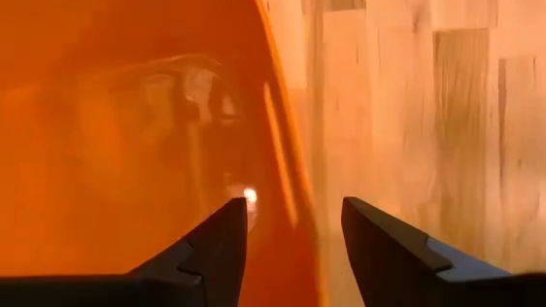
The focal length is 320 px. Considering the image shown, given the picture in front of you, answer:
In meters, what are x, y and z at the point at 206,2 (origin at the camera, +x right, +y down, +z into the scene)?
(-0.044, -0.099, 0.206)

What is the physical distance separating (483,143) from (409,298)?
0.199 metres

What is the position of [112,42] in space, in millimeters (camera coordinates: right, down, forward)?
(-108, -75, 210)

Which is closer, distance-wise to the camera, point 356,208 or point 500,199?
point 356,208

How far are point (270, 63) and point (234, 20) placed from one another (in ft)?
0.121

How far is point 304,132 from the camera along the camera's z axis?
0.217m

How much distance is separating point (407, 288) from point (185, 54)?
19.9 cm

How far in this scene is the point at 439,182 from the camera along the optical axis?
0.732 ft

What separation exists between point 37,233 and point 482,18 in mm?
347

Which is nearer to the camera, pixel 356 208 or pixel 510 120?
pixel 356 208

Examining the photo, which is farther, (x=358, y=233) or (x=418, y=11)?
(x=418, y=11)

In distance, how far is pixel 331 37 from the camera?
21.0 cm

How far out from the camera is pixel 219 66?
215mm

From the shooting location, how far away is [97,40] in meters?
0.208

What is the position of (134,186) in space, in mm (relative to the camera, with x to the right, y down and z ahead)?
(-99, 23, 223)

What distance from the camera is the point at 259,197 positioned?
8.65 inches

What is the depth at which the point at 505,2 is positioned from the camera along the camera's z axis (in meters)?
0.212

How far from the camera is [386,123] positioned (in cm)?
21.8

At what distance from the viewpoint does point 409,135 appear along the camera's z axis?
219 millimetres

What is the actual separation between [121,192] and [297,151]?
0.129 metres

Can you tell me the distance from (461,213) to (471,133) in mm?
57
